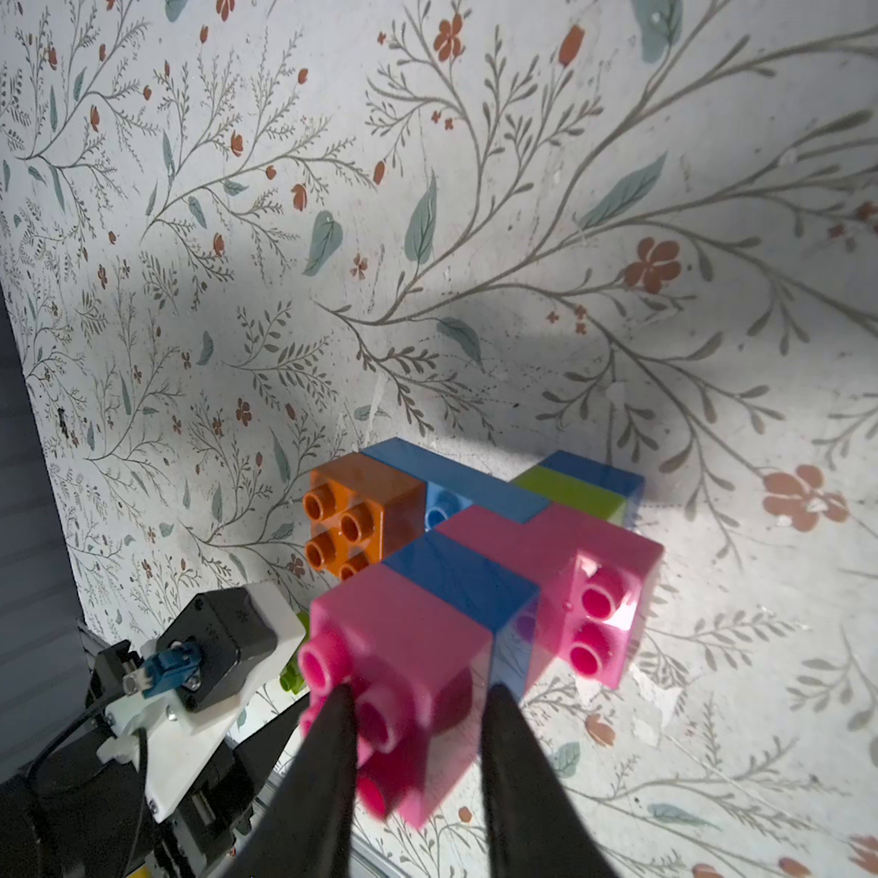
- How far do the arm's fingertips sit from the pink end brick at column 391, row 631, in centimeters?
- approx 1.7 centimeters
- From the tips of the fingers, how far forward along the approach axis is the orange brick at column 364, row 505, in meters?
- About 0.055 meters.
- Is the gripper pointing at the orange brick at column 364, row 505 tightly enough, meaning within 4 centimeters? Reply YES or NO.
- YES
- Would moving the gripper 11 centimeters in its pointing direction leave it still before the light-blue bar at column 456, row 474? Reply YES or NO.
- NO
